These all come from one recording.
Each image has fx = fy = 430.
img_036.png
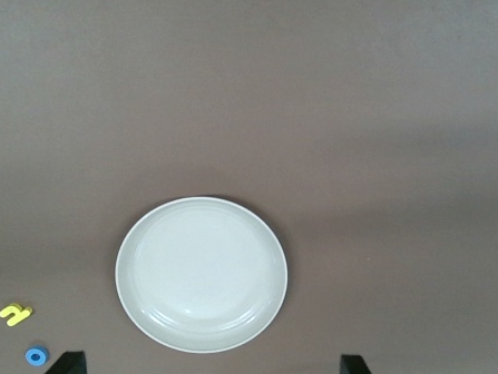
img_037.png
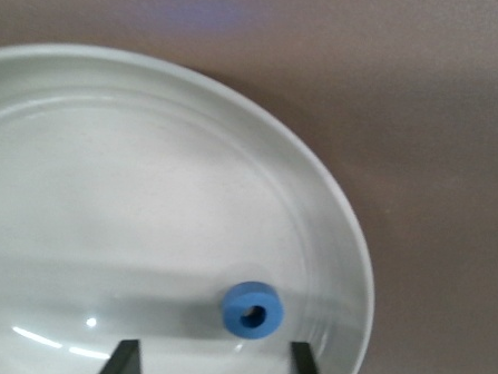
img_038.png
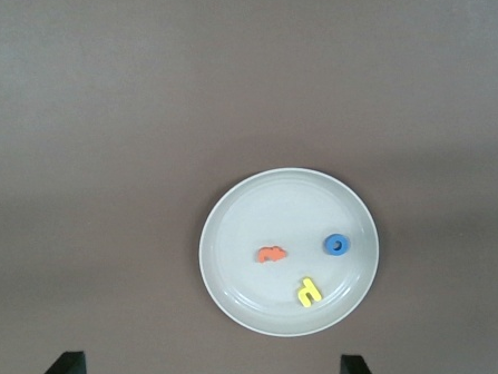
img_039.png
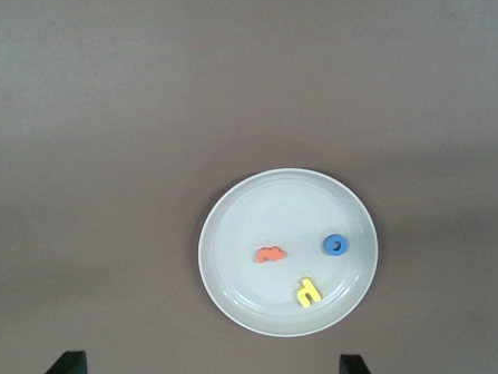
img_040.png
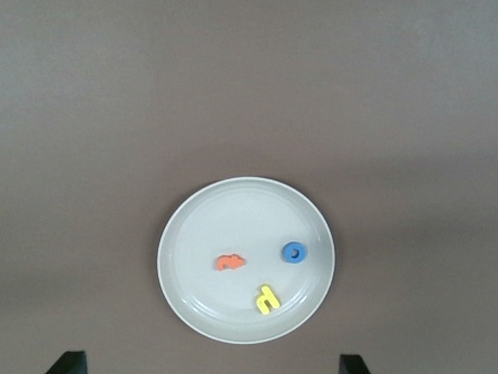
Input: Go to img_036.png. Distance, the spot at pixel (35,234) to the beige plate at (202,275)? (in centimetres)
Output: approximately 20.1 cm
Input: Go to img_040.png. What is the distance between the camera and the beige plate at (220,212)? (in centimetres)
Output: approximately 48.3 cm
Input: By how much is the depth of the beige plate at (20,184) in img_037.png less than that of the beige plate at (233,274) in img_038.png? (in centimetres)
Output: 34.6 cm
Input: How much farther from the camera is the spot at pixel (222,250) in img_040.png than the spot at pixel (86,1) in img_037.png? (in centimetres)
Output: 35.8 cm
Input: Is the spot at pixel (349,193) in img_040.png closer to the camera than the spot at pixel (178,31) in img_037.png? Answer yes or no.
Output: no
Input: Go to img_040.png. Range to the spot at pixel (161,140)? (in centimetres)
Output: approximately 46.8 cm
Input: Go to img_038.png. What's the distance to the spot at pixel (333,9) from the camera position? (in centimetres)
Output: approximately 44.1 cm
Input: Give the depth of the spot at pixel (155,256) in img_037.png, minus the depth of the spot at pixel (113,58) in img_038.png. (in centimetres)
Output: -28.8 cm
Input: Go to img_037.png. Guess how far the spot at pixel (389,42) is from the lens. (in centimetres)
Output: approximately 14.3 cm
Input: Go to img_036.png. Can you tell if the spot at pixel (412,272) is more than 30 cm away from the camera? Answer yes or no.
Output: yes
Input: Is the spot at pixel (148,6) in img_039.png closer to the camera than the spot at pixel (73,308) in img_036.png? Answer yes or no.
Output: yes
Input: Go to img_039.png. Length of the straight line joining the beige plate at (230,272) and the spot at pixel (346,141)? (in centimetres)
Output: approximately 19.5 cm
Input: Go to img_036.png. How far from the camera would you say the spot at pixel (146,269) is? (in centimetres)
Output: approximately 50.7 cm
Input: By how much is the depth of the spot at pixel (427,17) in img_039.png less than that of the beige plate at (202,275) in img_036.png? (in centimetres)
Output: 6.9 cm
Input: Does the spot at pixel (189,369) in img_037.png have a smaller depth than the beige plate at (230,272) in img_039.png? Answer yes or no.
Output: yes
